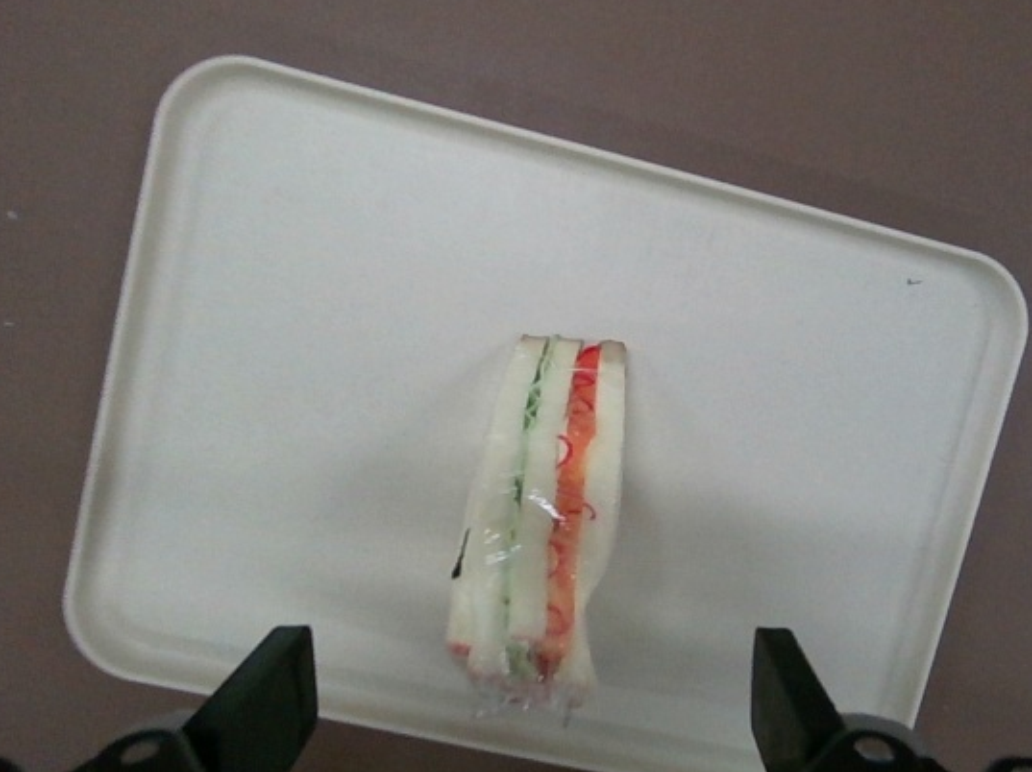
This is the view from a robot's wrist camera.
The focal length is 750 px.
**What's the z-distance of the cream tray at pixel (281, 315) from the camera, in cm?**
31.5 cm

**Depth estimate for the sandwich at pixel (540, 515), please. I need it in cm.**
25.5 cm

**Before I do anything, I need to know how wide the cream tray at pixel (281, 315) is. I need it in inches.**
10.6 in

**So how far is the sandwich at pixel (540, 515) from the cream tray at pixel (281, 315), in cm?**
15.0 cm

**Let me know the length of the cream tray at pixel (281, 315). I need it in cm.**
38.4 cm

